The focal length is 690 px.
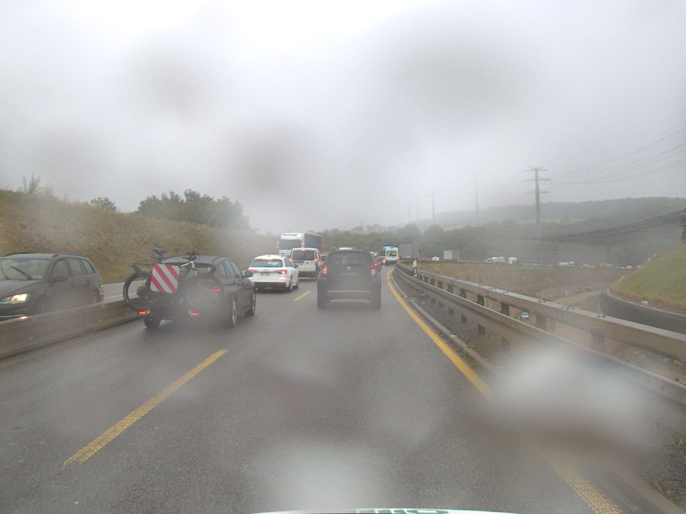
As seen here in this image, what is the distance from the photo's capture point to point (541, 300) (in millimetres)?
8377

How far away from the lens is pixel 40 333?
435 inches

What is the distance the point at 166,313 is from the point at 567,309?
7560 millimetres

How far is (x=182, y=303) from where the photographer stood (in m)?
12.6

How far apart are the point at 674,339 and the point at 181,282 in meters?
9.34

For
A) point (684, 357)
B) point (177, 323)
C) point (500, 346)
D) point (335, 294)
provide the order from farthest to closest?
point (335, 294)
point (177, 323)
point (500, 346)
point (684, 357)

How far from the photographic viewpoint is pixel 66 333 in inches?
476

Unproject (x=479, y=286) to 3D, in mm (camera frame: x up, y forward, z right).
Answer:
(-514, 12538, 2493)

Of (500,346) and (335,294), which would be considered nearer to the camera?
(500,346)

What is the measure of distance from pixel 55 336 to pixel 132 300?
11.3ft

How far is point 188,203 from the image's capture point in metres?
12.7

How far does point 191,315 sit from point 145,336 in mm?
882

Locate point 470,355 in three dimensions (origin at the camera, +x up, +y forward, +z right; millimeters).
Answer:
(-1403, 10323, 1899)

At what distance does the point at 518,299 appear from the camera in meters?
9.56

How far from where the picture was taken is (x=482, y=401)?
23.6 feet

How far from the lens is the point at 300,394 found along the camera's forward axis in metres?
7.55

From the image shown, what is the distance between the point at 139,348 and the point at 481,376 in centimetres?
655

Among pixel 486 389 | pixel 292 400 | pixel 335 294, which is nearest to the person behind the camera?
pixel 292 400

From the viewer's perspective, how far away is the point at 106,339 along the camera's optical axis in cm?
1380

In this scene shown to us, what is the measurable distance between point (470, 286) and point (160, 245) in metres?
61.6

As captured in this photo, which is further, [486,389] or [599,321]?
[486,389]

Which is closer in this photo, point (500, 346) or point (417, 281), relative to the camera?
point (500, 346)

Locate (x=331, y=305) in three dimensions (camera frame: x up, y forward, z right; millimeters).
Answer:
(-1356, 20273, -348)
